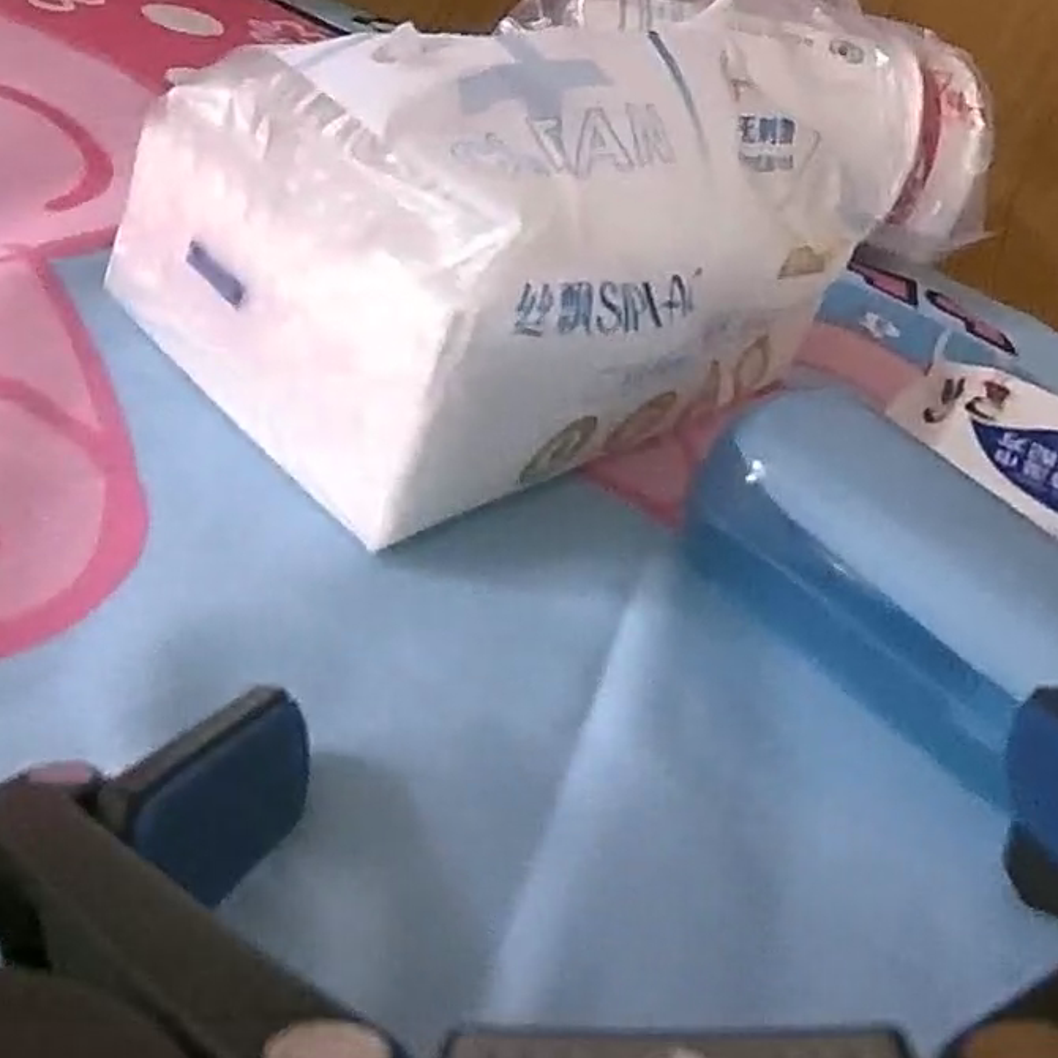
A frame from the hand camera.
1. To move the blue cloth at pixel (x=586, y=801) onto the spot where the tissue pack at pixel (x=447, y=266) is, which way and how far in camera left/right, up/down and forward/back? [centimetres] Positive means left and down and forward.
(2.0, -7.7, 0.3)
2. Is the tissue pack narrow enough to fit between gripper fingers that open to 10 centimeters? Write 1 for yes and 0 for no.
1
